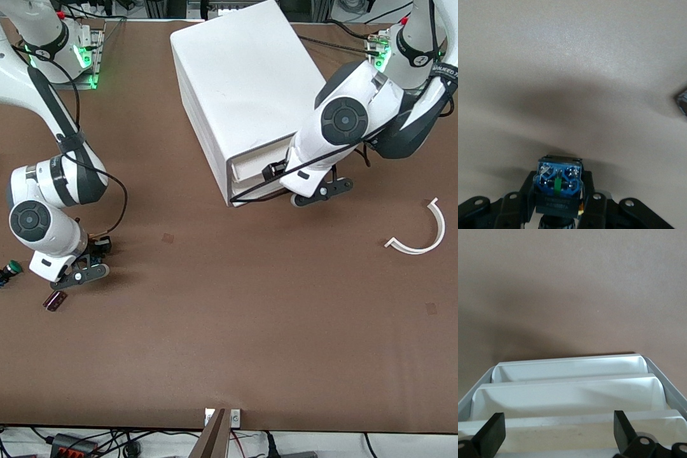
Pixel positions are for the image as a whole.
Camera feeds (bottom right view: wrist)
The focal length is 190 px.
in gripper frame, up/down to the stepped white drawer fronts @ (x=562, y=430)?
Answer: Down by 1.2 inches.
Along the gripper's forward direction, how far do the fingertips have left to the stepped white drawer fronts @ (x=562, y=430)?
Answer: ~1.2 inches.
